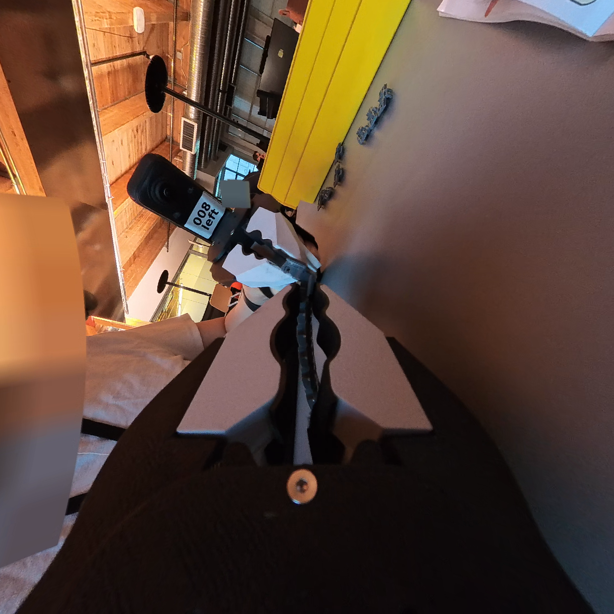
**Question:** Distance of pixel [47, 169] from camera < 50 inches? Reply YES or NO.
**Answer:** NO

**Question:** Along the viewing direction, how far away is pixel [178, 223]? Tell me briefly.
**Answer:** The estimated depth of pixel [178, 223] from the camera is 9.6 inches.

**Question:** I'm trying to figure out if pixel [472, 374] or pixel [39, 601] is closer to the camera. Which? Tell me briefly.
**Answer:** Of pixel [472, 374] and pixel [39, 601], nearest the camera position is pixel [39, 601].

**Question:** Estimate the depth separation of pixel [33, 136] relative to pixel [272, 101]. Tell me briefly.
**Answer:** In this image, pixel [33, 136] is behind pixel [272, 101] by roughly 35.1 inches.

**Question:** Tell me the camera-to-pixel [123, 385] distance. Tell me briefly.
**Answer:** The distance between the lens and pixel [123, 385] is 13.4 inches.

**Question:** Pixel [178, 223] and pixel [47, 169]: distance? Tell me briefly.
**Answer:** Measured in 3D, the distance from pixel [178, 223] to pixel [47, 169] is 153.0 inches.

